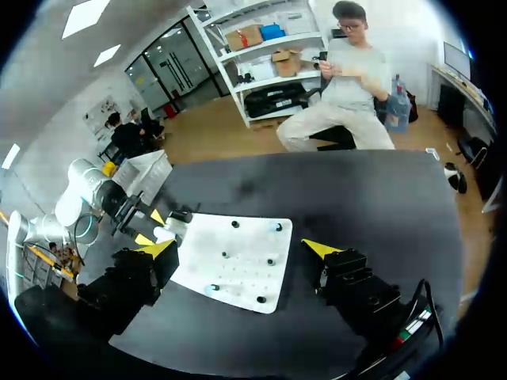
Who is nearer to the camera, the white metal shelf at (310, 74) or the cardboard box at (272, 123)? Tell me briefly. Closer: the white metal shelf
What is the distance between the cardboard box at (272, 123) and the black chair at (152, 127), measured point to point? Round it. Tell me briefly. Estimated: 101in.
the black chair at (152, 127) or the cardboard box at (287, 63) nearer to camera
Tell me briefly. The cardboard box is in front.
